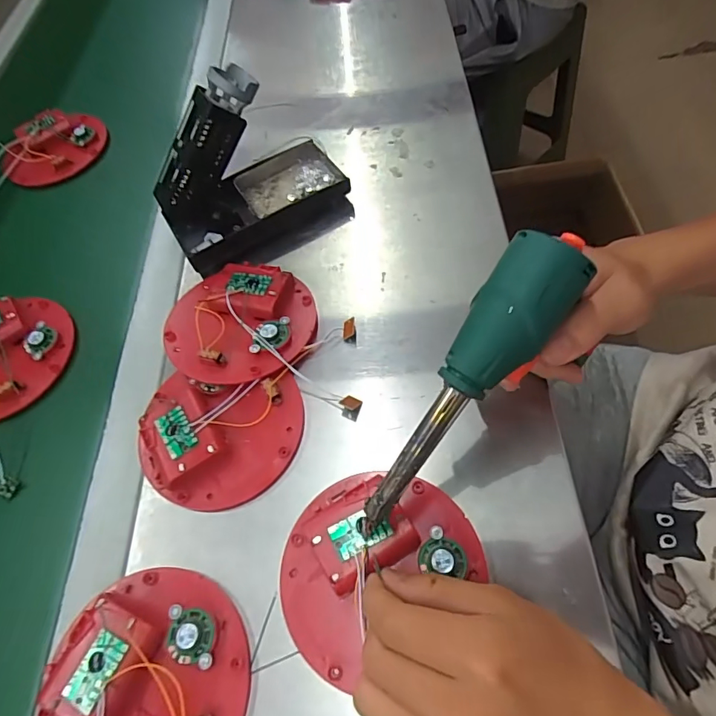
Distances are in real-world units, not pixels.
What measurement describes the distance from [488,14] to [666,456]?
93.5cm

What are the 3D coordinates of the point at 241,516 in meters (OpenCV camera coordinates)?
(-0.079, 0.107, 0.313)

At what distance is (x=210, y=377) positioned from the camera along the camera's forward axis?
0.349 metres

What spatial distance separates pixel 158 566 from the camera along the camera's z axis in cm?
30.7

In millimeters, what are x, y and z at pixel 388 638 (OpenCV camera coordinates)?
(14, 130, 214)

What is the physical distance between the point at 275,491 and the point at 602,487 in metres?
0.293

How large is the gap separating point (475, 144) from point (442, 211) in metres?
0.105

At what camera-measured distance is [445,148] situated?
1.568ft

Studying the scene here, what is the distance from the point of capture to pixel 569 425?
40.9cm

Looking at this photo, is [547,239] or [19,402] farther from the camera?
[19,402]

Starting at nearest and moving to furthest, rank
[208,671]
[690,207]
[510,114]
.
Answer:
[208,671]
[510,114]
[690,207]

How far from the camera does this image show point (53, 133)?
559 mm

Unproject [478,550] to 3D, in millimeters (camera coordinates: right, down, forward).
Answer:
(73, 116, 279)

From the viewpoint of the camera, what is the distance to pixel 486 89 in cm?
102.5

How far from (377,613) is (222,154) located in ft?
1.151

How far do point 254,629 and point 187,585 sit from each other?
5.1 cm

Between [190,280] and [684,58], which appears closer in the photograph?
[190,280]

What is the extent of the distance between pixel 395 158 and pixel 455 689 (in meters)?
0.443

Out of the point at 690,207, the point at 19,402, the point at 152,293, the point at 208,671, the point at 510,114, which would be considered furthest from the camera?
the point at 690,207

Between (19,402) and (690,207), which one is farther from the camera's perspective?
(690,207)

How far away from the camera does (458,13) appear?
918 millimetres

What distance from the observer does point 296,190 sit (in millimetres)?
443

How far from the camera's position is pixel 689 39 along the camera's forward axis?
1689 millimetres
